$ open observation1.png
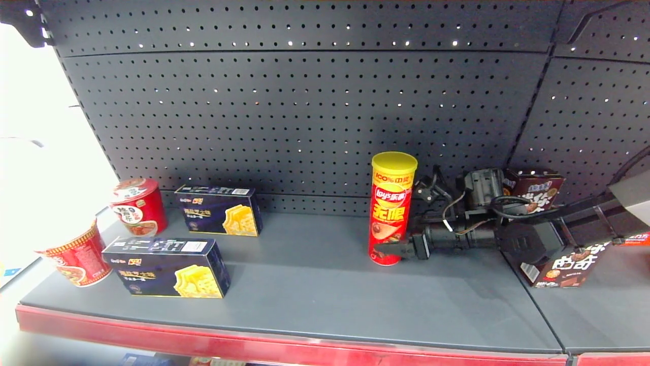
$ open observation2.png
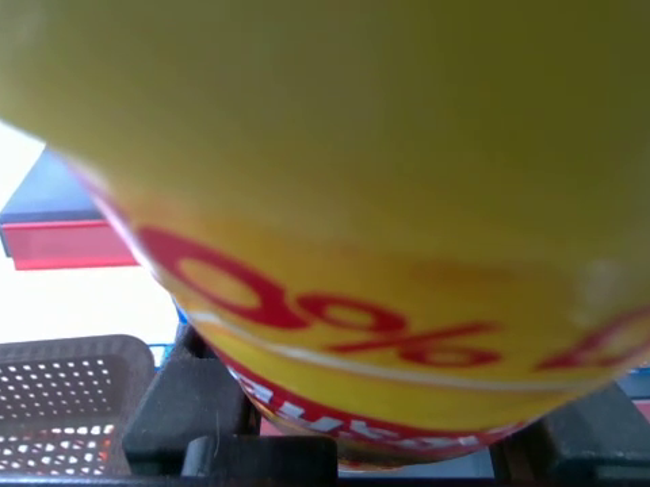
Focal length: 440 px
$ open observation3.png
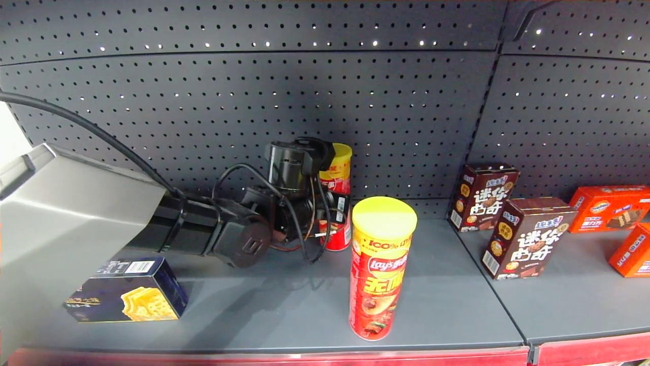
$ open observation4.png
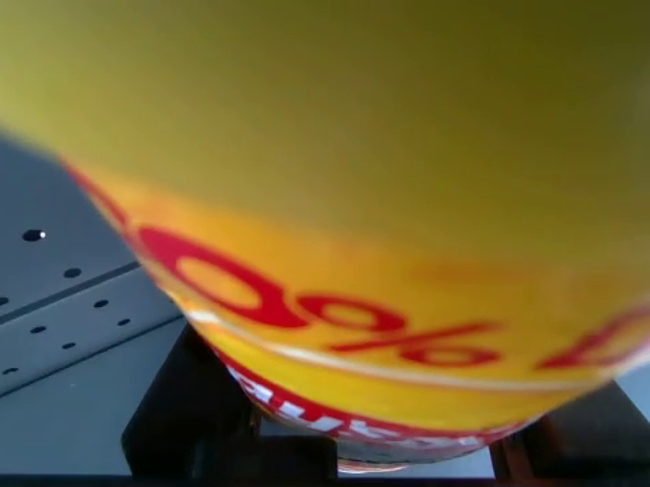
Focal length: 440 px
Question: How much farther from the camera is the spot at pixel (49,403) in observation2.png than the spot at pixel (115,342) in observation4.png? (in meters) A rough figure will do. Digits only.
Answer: 0.13

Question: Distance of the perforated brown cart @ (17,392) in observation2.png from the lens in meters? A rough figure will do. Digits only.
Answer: 0.33

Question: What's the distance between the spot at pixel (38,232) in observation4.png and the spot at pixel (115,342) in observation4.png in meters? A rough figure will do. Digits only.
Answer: 0.09

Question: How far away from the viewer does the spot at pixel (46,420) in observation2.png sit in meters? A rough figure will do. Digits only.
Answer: 0.34

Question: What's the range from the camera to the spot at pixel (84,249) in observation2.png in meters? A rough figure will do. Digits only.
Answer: 0.35

